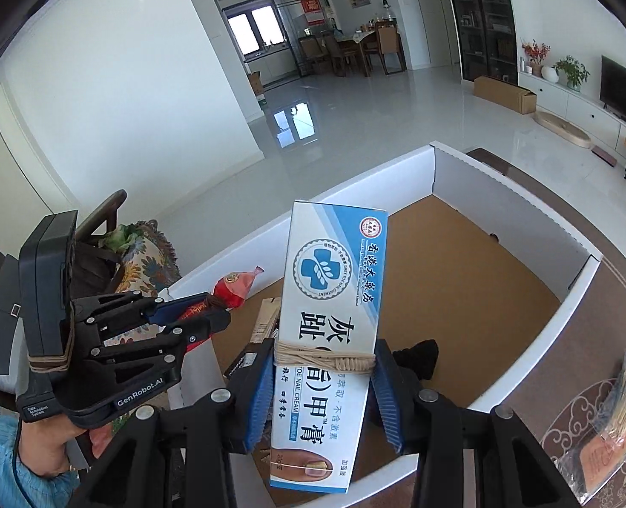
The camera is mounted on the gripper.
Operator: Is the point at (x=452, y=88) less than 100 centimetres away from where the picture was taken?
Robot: nope
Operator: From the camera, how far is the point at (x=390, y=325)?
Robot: The estimated depth of the point at (x=390, y=325) from the camera is 30.4 centimetres.
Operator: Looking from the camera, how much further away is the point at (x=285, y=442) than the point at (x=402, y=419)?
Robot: Seen from the camera, the point at (x=285, y=442) lies further off than the point at (x=402, y=419) by about 3.2 centimetres.
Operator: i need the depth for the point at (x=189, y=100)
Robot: The depth at the point at (x=189, y=100) is 144.4 centimetres.
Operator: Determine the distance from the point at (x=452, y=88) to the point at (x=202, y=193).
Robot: The point at (x=452, y=88) and the point at (x=202, y=193) are 295.4 centimetres apart.
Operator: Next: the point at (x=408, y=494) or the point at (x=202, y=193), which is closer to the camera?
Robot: For the point at (x=408, y=494) versus the point at (x=202, y=193), closer to the camera is the point at (x=408, y=494).
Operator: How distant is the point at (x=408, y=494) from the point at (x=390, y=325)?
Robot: The point at (x=390, y=325) and the point at (x=408, y=494) are 20.6 centimetres apart.
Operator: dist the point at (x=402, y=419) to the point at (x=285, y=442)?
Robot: The 3D distance between the point at (x=402, y=419) and the point at (x=285, y=442) comes to 6.3 centimetres.
